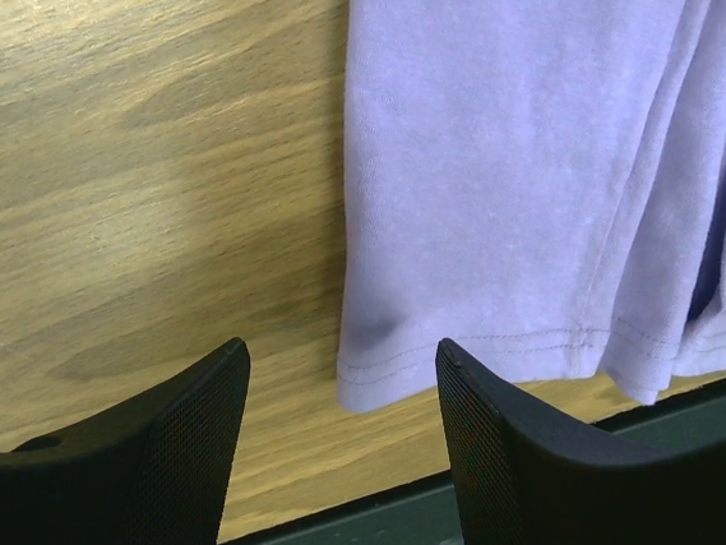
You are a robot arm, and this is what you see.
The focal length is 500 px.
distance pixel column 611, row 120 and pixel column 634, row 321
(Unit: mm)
The distance is about 74 millimeters.
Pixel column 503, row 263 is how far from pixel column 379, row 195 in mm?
I'd say 55 millimeters.
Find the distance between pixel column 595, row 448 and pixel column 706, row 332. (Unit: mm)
My estimate is 145 millimeters.
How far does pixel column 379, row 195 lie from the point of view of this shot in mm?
Its depth is about 146 millimeters.
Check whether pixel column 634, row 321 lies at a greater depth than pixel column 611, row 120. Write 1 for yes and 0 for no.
1
